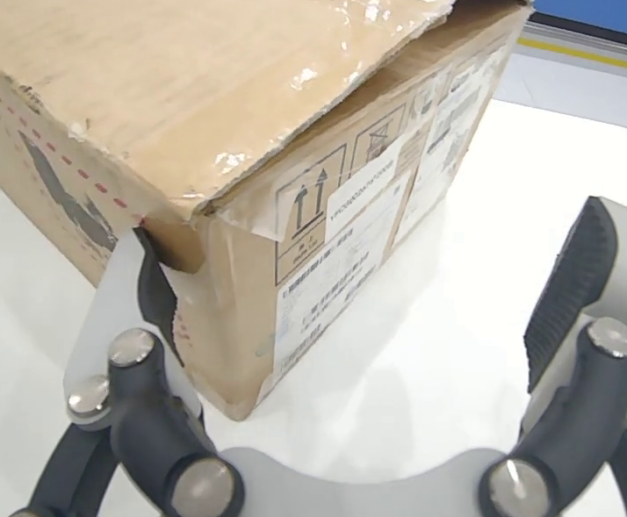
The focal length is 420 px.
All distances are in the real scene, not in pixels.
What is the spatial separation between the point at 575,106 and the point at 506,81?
13.24 inches

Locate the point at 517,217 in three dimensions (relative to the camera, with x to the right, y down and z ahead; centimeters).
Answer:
(16.7, -2.7, 33.5)

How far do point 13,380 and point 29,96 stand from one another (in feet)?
0.55

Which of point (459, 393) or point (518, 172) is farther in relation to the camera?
point (518, 172)

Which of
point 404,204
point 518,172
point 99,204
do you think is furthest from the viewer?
point 518,172

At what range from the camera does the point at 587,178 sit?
371 mm

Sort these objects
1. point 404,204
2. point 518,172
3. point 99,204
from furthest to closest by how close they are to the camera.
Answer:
point 518,172 > point 404,204 > point 99,204

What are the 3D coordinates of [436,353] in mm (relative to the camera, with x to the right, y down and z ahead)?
(75, 62, 268)

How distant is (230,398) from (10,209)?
0.692ft

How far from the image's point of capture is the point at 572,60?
196.1 cm

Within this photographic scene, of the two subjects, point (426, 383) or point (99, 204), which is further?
point (426, 383)

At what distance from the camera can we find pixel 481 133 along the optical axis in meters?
0.39

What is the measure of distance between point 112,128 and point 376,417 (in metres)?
0.20

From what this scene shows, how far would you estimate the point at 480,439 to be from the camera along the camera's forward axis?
9.56 inches

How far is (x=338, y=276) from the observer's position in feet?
0.76

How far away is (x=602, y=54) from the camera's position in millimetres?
2041

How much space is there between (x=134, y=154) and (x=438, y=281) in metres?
0.23

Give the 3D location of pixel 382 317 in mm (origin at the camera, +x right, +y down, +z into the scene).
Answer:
(43, 41, 279)

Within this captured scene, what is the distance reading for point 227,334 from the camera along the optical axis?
0.17 meters

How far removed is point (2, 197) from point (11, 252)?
0.05 meters

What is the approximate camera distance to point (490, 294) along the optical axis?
292 millimetres

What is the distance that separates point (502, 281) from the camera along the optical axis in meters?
0.30

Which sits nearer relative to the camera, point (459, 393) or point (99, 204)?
point (99, 204)
